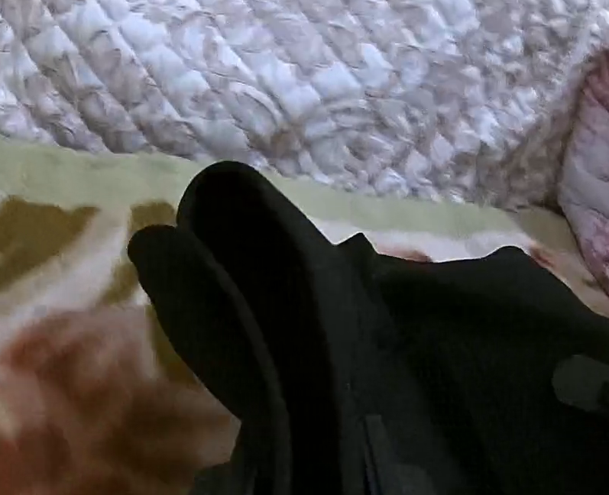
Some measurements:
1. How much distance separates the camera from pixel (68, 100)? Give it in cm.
33.3
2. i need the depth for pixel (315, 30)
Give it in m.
0.379
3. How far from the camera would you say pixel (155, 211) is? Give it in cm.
30.5
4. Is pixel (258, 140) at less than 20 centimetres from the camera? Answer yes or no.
No
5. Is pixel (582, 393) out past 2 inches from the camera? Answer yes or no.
Yes
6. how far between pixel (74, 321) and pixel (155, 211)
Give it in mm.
106
